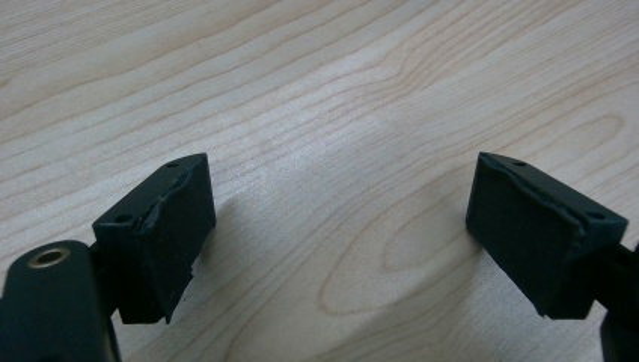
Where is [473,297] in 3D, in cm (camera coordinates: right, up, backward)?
(4.4, -3.3, -9.3)

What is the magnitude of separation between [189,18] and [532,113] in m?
0.142

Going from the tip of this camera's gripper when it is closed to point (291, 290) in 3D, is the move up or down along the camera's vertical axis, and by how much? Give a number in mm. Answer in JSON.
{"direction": "down", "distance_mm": 36}

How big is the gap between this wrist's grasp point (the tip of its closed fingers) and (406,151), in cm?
2.6

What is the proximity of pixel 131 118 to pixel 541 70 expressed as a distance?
15.8cm

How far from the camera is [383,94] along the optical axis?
12.3cm

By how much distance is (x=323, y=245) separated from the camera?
0.099m

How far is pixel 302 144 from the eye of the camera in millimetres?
114

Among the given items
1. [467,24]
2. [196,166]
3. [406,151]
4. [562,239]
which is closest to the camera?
[562,239]

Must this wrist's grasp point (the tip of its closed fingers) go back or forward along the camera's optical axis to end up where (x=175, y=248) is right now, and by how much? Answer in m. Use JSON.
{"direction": "back", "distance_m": 0.036}

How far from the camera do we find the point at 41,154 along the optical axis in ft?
0.363

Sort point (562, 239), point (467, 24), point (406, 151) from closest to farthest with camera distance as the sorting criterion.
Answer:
point (562, 239), point (406, 151), point (467, 24)

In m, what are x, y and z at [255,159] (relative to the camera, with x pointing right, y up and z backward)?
(-0.022, 0.008, -0.111)

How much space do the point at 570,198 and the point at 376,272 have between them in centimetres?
5.2

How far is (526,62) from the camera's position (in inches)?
5.15

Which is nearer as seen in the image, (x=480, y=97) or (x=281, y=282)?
(x=281, y=282)

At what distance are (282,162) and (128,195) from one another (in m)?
0.051

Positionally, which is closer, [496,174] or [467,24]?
[496,174]

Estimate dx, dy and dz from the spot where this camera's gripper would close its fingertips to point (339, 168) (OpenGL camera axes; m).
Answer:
(0.002, 0.000, -0.003)

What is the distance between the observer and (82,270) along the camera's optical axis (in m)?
0.056

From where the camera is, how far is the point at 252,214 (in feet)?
0.338

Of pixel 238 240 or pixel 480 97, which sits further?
pixel 480 97

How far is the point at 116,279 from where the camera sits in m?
0.063

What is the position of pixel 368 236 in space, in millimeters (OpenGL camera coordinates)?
(15, -17, -101)

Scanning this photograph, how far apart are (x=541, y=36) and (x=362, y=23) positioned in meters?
0.076

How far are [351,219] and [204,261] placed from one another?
0.152 ft

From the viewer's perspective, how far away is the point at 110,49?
0.130 meters
